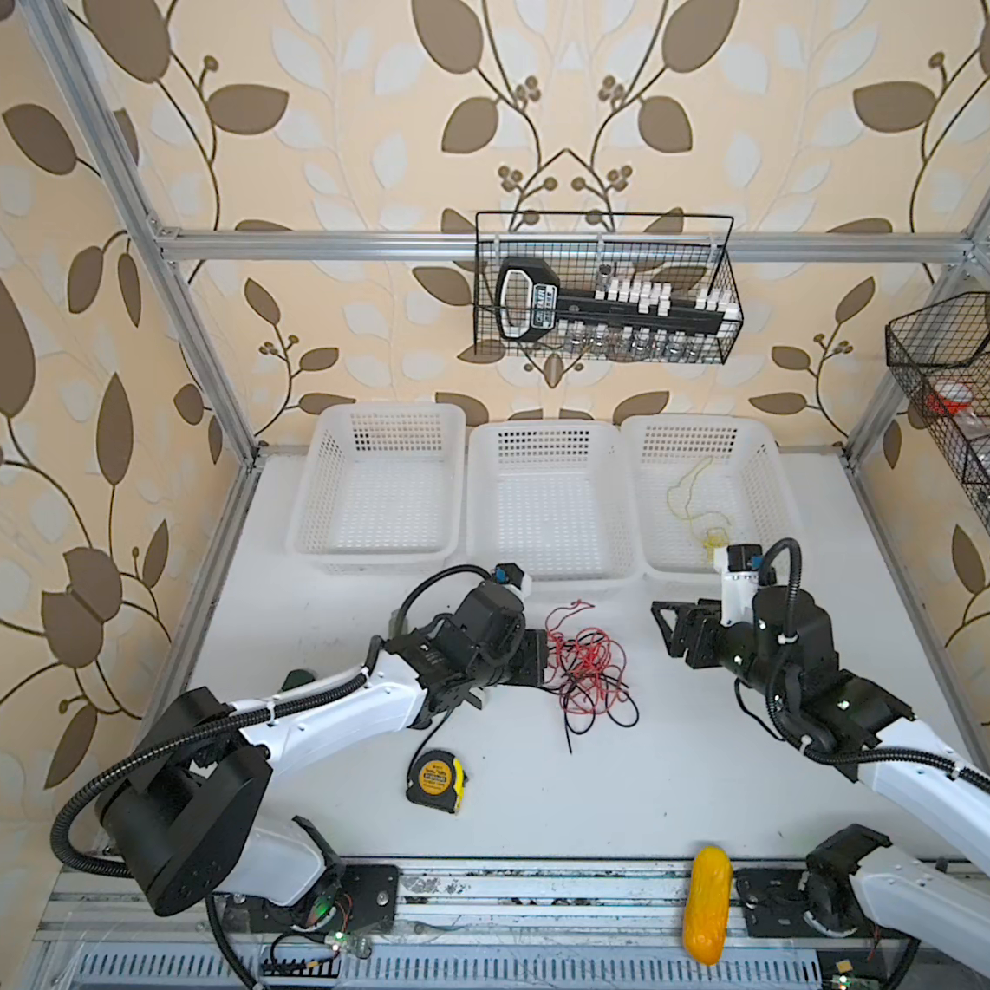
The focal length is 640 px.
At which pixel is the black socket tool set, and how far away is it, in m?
(635, 316), 0.837 m
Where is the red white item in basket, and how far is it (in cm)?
(953, 396), 81.9 cm
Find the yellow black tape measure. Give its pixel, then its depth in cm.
(437, 780), 81.6 cm
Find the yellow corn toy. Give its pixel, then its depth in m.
(705, 916), 0.707 m
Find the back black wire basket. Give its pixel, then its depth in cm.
(600, 288), 83.1 cm
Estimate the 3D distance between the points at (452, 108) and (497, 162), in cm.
8.4
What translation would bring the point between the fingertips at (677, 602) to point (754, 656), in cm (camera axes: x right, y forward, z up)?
3.3, -17.0, -3.1
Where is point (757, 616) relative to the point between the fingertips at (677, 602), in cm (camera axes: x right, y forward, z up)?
2.4, -20.1, 1.4
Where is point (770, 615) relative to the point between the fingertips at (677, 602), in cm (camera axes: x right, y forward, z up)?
3.6, -20.3, 1.6
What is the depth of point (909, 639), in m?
0.98
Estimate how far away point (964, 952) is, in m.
0.53
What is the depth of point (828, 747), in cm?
56.7
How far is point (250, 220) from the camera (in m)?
0.93
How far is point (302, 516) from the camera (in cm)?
100.3
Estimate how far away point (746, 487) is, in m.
1.13
